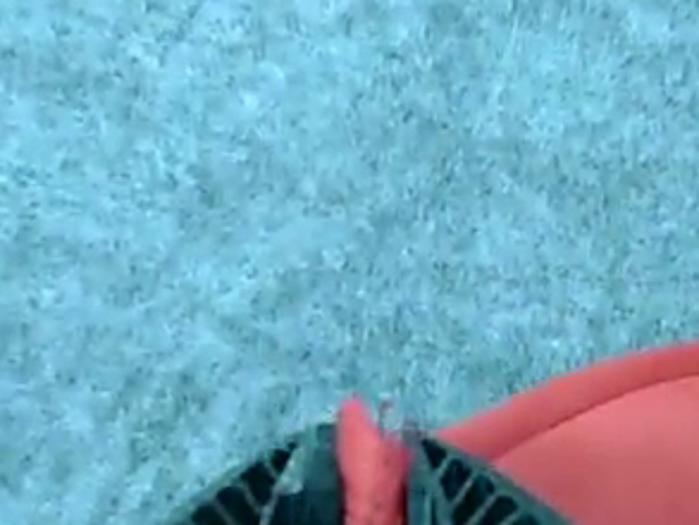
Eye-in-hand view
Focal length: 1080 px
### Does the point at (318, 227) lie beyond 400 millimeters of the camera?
no

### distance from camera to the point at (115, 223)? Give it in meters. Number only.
0.173

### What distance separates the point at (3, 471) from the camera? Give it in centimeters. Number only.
16.3

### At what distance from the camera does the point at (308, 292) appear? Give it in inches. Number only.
6.7

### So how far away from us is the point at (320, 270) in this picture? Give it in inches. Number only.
6.8

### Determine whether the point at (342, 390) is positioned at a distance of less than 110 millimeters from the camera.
no

